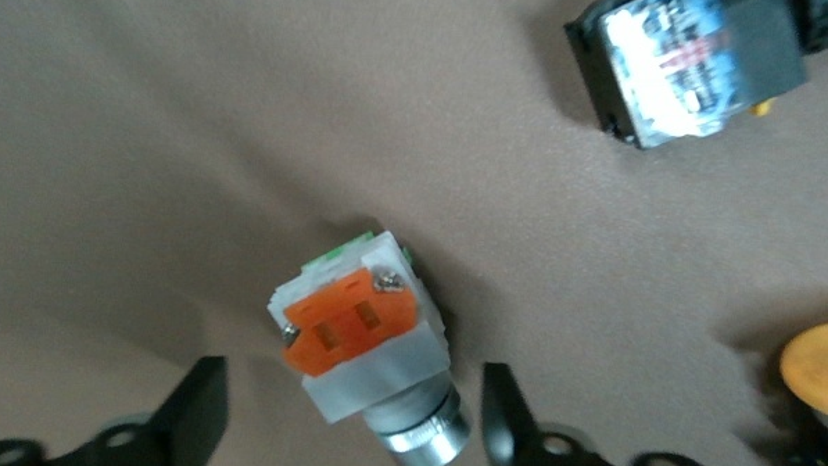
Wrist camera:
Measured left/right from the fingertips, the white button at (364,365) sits 0.4 centimeters right.
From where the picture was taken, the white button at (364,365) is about 13.0 centimeters away.
